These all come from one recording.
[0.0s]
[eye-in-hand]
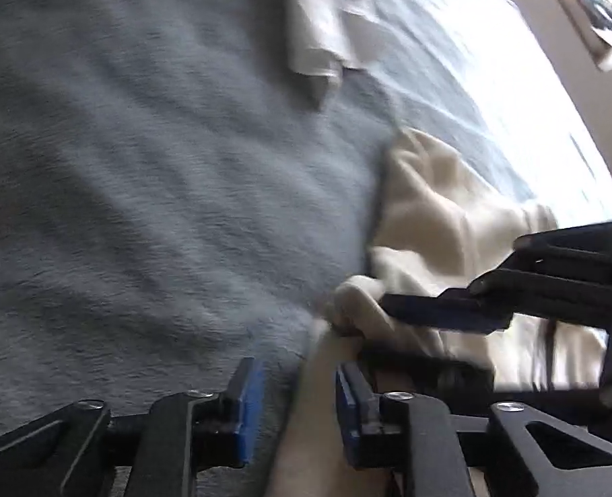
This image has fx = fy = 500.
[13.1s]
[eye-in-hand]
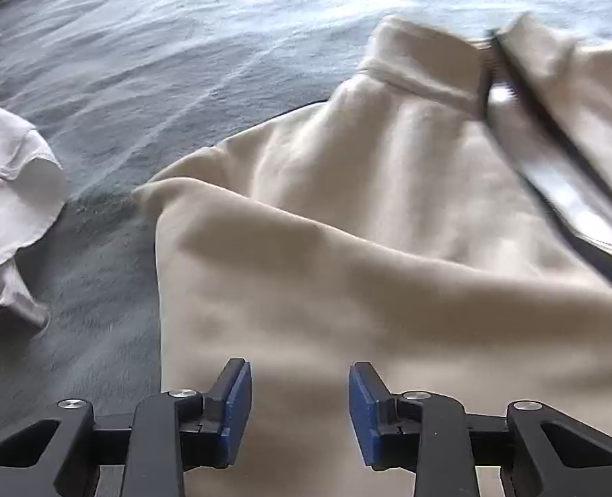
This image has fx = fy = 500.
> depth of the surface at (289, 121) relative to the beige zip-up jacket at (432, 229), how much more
Roughly 5.9 cm.
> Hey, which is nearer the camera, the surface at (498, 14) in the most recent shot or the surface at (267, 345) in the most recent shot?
The surface at (267, 345) in the most recent shot.
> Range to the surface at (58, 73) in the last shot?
Roughly 44.2 cm.
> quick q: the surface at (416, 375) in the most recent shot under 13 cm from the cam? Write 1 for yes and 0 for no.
0
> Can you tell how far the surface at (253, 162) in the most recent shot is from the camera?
Roughly 29.4 cm.
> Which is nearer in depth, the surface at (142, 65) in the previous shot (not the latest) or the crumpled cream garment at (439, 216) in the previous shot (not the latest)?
The surface at (142, 65) in the previous shot (not the latest).
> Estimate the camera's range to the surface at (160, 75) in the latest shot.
Roughly 40.5 cm.
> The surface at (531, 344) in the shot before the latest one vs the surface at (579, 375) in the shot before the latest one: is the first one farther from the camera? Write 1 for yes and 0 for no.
0
